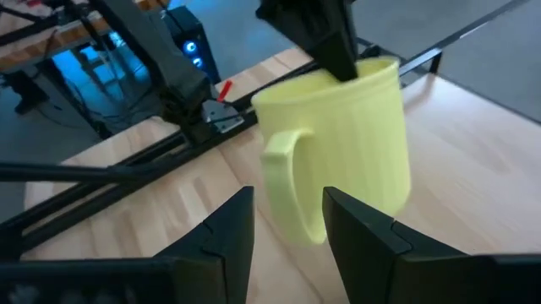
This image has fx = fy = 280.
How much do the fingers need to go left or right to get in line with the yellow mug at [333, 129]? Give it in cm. 2.0 cm to the right or so.
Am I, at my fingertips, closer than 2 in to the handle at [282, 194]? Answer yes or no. yes
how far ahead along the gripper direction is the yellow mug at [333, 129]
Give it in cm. I'd say 3.1 cm.
